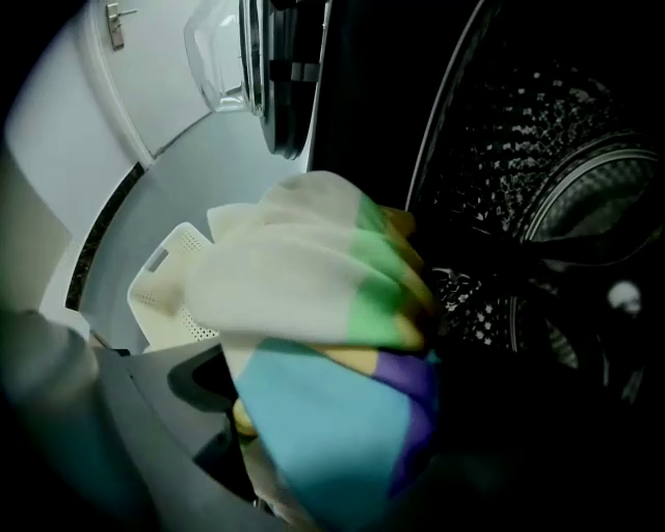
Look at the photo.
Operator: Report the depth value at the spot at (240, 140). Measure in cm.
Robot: It's about 68.1 cm away.
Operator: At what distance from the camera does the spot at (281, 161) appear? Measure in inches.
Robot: Around 24.8 in.
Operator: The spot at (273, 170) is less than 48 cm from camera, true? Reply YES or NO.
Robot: NO
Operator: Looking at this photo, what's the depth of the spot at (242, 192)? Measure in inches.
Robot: Its depth is about 21.1 in.
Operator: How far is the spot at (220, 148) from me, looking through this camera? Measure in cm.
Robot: 64.4 cm.
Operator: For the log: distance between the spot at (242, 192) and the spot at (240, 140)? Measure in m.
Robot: Approximately 0.474 m.
